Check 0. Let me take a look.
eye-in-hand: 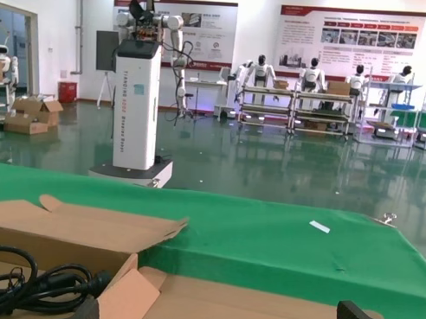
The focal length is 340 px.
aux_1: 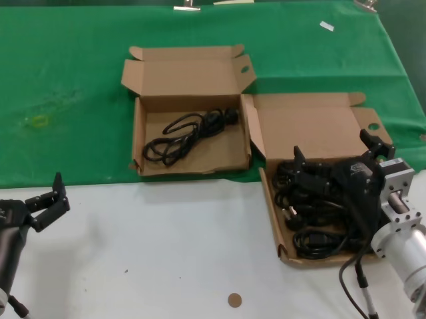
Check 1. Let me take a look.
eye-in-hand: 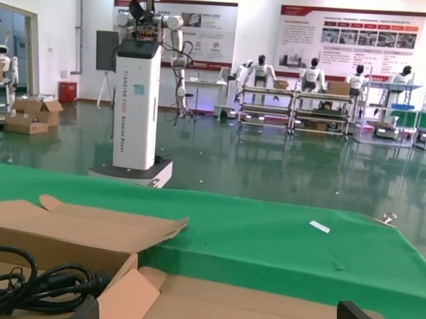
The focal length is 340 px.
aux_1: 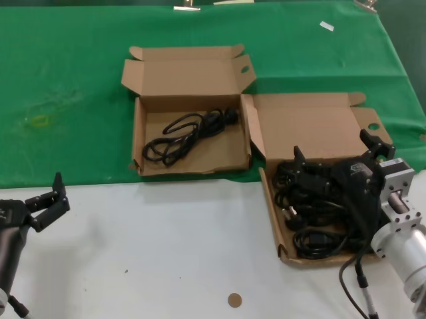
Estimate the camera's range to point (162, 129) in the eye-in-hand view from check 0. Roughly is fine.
5.4m.
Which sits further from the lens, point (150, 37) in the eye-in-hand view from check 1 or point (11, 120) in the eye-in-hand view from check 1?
Point (11, 120) in the eye-in-hand view from check 1.
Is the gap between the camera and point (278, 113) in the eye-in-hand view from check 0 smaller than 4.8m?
No.
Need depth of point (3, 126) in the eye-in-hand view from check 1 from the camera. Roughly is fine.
4.6m.
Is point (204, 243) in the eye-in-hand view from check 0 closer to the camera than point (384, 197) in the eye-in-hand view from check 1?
Yes.
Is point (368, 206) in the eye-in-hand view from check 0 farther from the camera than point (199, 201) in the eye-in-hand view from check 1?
Yes.
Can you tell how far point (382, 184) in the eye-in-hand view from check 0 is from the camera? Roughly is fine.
3.7m.
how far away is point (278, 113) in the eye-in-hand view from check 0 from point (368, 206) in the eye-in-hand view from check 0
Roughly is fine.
3.2m.
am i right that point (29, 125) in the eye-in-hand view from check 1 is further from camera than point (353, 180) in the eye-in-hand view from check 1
Yes.
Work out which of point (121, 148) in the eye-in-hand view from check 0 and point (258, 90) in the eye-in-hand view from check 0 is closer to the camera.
Point (121, 148) in the eye-in-hand view from check 0.
